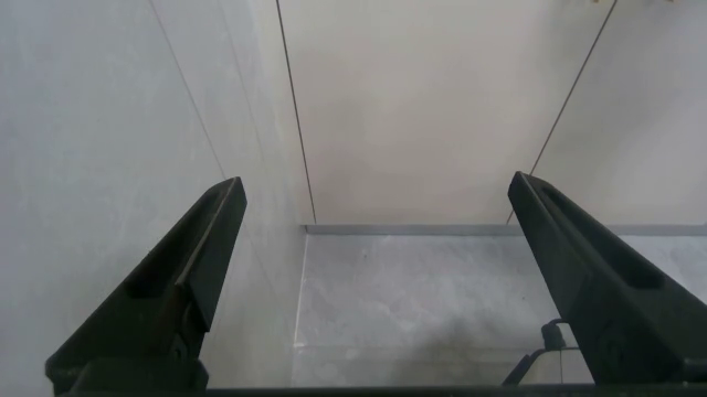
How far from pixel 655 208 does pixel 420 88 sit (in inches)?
22.20

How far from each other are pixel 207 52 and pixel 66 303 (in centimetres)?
21.5

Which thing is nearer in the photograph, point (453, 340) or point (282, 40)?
point (282, 40)

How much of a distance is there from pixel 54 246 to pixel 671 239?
1079 mm

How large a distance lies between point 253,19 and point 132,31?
0.836ft

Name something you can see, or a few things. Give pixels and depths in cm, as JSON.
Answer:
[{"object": "grey floor", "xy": [443, 298], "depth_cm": 74.2}]

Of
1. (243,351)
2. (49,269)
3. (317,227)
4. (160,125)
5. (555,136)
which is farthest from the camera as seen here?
(317,227)

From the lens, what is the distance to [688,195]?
669 millimetres

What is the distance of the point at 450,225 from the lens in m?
0.733

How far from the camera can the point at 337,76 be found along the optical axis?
0.486 metres

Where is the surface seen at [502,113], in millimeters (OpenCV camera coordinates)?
(219, -131, 529)

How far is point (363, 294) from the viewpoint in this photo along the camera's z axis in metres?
0.751

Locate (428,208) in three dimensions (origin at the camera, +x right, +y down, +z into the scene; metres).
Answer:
(0.145, 0.012, 0.693)

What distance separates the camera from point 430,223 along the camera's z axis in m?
0.726

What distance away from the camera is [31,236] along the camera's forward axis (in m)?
0.146

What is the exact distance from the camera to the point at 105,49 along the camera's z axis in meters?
0.181

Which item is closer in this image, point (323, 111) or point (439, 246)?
point (323, 111)

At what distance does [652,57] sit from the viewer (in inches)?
18.14
